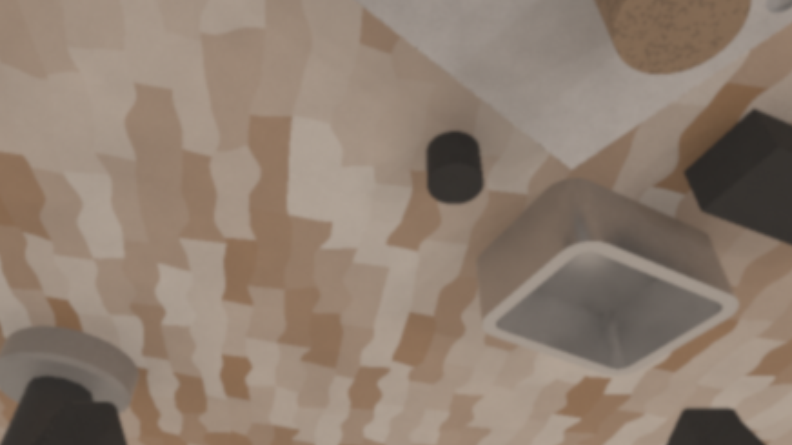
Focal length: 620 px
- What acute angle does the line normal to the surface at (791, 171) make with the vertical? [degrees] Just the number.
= 0
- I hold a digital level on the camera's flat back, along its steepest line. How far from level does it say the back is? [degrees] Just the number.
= 47
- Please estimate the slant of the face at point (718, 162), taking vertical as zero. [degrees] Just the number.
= 0
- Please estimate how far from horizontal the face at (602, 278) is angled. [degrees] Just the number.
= 0
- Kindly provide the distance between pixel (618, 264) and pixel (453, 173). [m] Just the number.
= 0.118
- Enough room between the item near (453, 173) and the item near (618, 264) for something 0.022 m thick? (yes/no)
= yes
